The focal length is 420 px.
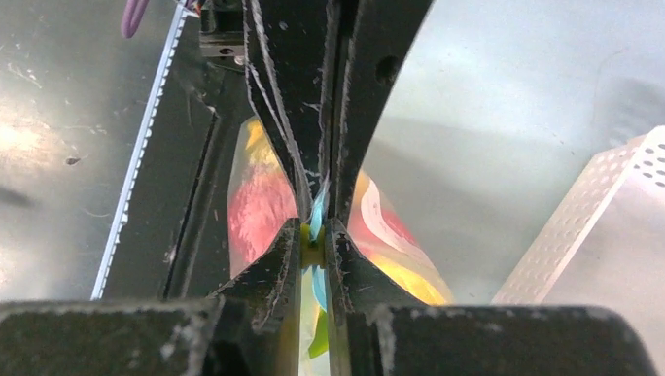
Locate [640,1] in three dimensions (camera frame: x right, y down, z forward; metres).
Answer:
(0.327, -0.199, 0.450)

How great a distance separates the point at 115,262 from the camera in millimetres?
401

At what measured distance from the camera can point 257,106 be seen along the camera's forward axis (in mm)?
175

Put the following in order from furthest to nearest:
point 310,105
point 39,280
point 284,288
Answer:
point 39,280, point 310,105, point 284,288

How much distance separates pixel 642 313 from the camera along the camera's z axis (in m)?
0.42

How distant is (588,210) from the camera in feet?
1.21

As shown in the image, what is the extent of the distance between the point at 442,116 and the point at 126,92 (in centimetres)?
32.3

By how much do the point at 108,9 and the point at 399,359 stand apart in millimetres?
497

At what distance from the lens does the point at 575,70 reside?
1.446 feet

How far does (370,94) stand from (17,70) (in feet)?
1.47

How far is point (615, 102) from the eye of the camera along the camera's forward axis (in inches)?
17.34

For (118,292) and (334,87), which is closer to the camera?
(334,87)

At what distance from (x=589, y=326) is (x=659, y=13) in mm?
564

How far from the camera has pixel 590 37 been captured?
444mm

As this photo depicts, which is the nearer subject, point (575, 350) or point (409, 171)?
point (575, 350)

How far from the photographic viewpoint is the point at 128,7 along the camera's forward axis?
334mm

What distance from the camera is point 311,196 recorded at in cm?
14.6

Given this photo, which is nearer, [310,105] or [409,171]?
[310,105]

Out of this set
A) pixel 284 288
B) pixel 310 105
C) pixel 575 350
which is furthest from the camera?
pixel 310 105

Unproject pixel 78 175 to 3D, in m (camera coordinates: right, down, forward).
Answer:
(-0.255, -0.013, 0.406)

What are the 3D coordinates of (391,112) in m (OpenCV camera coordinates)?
(0.060, -0.078, 0.428)

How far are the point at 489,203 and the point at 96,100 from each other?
41.1cm

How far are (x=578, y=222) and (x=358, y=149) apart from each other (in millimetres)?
313
